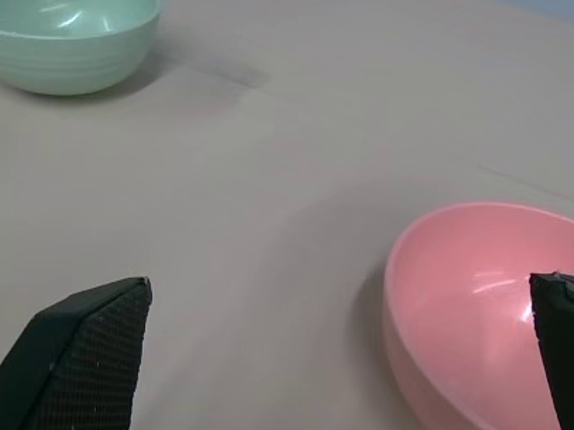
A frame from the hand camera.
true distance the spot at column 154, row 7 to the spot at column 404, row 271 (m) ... 0.271
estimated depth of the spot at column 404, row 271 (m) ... 0.232
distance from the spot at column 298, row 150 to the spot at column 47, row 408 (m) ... 0.302
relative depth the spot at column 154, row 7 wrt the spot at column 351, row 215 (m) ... 0.078
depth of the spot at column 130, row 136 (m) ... 0.338
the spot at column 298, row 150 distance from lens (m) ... 0.356
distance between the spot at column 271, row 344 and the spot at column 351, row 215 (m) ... 0.103
